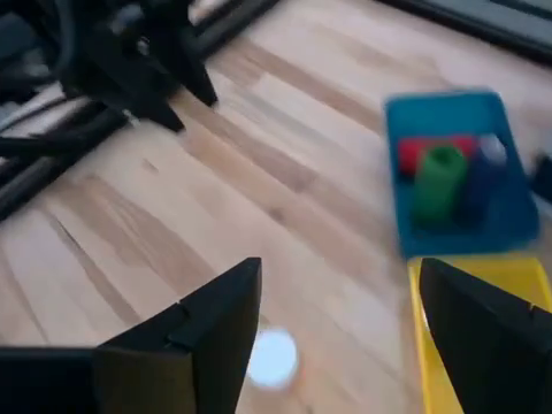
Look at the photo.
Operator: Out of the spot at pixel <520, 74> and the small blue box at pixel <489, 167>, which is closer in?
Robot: The small blue box at pixel <489, 167>
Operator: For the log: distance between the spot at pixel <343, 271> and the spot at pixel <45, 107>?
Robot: 54.1 cm
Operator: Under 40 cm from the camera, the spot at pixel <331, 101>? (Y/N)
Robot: N
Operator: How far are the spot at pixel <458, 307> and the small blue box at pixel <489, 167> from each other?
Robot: 27.9 cm
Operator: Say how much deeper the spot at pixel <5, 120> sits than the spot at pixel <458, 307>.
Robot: 54.9 cm
